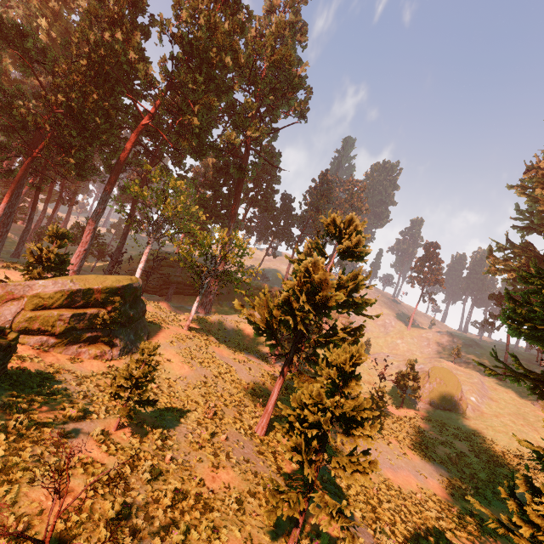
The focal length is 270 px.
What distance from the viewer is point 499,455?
81.8 ft

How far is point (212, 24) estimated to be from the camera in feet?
104

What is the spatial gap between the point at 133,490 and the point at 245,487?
3844 mm

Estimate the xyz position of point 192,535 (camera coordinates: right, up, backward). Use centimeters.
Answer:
(-213, -704, -728)

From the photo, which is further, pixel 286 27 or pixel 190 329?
pixel 286 27

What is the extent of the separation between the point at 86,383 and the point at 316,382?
11.5m

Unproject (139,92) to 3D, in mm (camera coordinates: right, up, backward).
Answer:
(-16157, 21976, -33250)

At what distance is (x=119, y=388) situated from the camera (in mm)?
10477

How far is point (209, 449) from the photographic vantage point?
1173 cm

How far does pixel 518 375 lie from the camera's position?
45.5 ft

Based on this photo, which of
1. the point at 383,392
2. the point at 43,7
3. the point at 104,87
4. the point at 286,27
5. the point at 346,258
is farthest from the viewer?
the point at 43,7

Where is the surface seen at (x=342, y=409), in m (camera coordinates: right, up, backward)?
(2.01, -3.93, -7.78)

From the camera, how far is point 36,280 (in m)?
16.3

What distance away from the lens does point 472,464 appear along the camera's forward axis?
22484 mm

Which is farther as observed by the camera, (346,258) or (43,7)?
(43,7)

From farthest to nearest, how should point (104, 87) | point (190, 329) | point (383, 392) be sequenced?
point (104, 87)
point (190, 329)
point (383, 392)

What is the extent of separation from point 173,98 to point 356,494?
153 feet

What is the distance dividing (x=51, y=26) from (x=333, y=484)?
77.9m

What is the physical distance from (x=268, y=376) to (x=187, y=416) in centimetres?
1052

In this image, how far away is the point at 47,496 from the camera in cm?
712

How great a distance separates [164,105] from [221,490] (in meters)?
33.0

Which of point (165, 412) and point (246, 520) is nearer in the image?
point (246, 520)

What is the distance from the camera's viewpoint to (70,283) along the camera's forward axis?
602 inches
